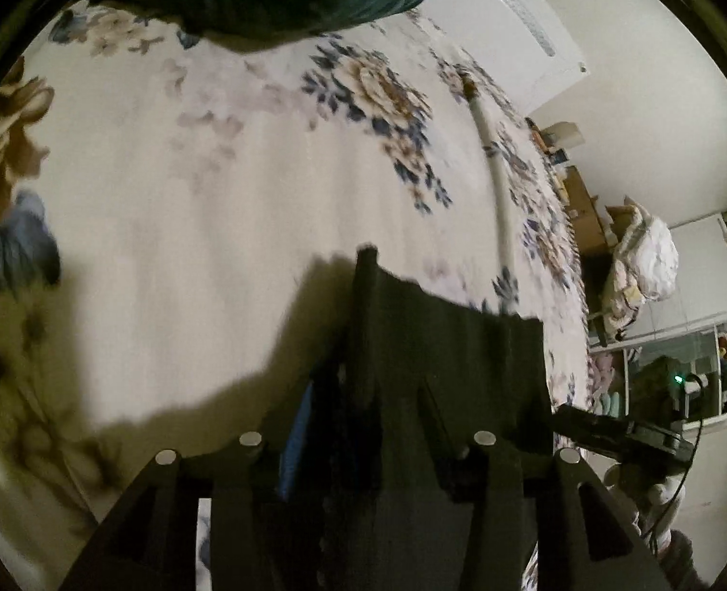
I wonder if the point at <293, 157> is further away from the camera than the black garment at <453, 358>. -> Nope.
I wonder if the point at <145, 342> is further away from the camera than the floral bedspread at <195, 210>. -> Nope.
I wonder if the point at <344, 213> is further away from the camera than the point at <146, 435>. -> Yep.
